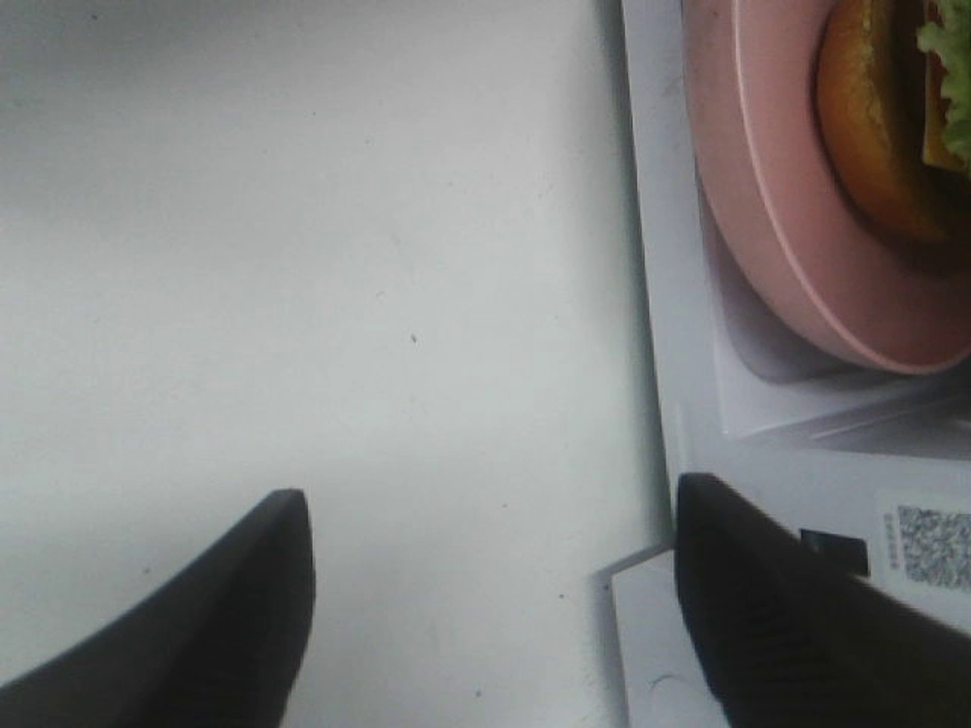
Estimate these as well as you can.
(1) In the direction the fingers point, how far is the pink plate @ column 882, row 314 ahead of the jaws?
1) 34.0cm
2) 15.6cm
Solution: 2
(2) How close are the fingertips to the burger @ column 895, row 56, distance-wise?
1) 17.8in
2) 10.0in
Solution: 2
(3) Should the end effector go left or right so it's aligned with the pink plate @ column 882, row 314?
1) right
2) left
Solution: 1
